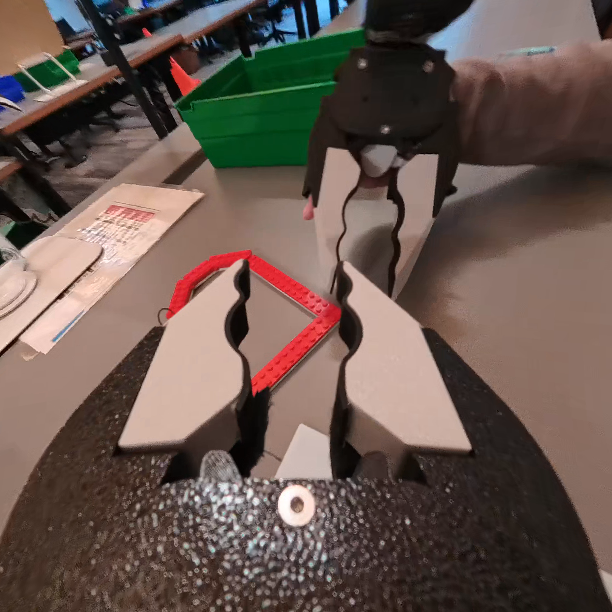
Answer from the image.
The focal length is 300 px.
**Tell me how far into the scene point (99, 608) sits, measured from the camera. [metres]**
0.040 m.

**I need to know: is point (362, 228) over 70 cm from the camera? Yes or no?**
No.

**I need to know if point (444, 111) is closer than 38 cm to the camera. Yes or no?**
Yes.

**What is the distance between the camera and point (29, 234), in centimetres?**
149.9 cm.

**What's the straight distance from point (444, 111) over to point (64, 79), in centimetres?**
216.2 cm.

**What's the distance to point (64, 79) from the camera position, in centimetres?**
149.2 cm.

